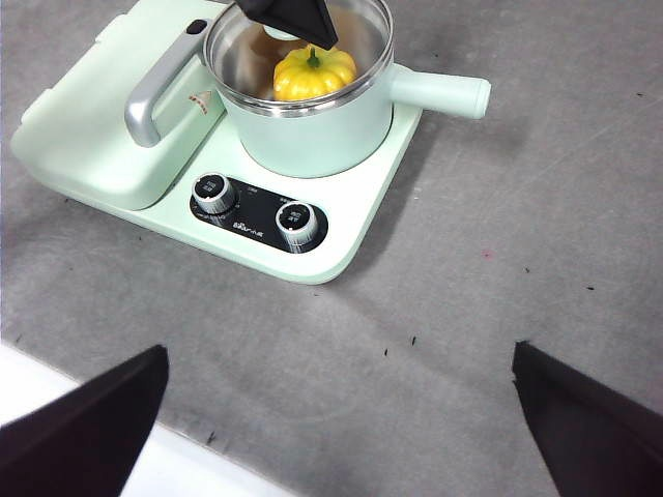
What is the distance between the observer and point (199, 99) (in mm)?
449

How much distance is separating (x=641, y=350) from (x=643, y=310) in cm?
3.6

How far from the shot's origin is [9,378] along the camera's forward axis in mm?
427

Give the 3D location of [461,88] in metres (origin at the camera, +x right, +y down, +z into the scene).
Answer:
(0.097, -0.126, 0.373)

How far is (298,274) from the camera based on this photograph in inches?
15.27

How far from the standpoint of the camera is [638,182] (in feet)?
1.487

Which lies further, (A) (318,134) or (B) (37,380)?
(B) (37,380)

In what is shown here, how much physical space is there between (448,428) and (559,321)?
5.21 inches

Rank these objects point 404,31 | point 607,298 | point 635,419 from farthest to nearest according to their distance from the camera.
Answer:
point 404,31 > point 607,298 > point 635,419

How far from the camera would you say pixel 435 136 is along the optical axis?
0.506 m

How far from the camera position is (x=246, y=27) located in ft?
1.395

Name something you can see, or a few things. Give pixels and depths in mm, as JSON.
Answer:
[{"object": "steamer", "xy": [311, 139], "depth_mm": 385}, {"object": "pumpkin", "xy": [313, 74], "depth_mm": 420}]

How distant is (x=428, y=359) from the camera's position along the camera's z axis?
0.395 m

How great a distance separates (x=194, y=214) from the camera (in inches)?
16.62

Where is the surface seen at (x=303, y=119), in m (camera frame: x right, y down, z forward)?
(-0.029, -0.100, 0.365)

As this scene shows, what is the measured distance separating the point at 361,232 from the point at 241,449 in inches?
7.97

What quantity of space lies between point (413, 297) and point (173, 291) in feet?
0.752

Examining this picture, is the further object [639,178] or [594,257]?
[639,178]
